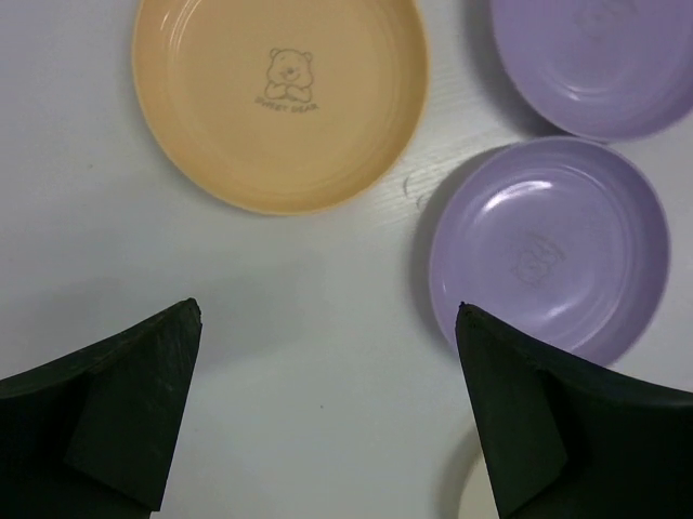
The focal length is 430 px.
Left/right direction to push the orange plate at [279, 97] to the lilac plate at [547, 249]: right.
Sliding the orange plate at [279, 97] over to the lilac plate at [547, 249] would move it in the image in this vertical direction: down.
